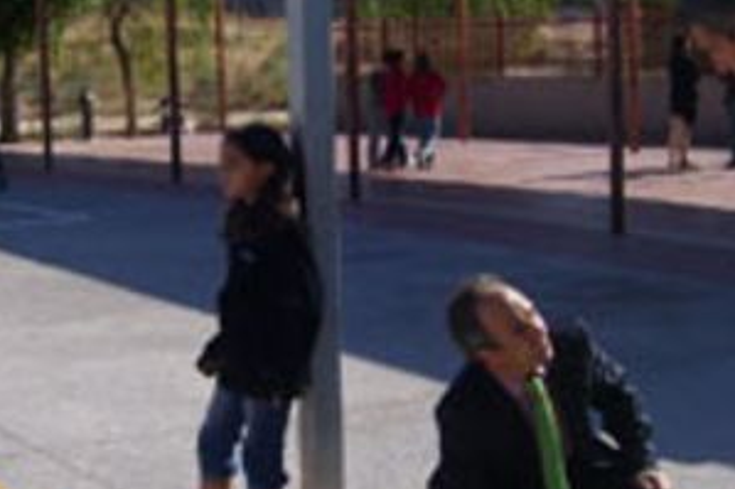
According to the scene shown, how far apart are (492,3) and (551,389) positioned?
34.6 meters

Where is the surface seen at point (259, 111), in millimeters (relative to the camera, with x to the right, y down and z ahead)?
(-2566, -3147, 45203)

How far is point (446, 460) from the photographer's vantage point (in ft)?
16.9

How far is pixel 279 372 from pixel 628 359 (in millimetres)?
4509

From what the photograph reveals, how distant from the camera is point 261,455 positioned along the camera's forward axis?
6025 millimetres

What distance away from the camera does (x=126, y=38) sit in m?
42.8

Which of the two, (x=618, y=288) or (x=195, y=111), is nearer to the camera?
(x=618, y=288)

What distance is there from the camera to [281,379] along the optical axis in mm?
5835

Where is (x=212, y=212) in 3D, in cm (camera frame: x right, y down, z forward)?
(-157, -32, 1934)

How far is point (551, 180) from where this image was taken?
22.0 metres

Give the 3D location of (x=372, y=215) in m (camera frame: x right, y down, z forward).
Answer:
(0.04, -0.28, 18.14)

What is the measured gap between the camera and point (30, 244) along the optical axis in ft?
55.0

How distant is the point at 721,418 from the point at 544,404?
3518 millimetres

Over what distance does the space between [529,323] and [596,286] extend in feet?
25.8

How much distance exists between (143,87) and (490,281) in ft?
152

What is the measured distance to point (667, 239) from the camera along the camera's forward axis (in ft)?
50.0

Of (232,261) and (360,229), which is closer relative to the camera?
(232,261)

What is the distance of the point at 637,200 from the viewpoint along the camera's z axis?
18648 mm

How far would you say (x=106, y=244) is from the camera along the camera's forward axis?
16540mm

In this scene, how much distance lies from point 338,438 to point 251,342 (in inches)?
22.5

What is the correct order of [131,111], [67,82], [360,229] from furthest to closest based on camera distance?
[67,82] → [131,111] → [360,229]

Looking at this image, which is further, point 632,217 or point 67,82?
point 67,82

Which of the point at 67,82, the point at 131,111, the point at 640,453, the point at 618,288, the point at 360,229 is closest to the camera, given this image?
the point at 640,453
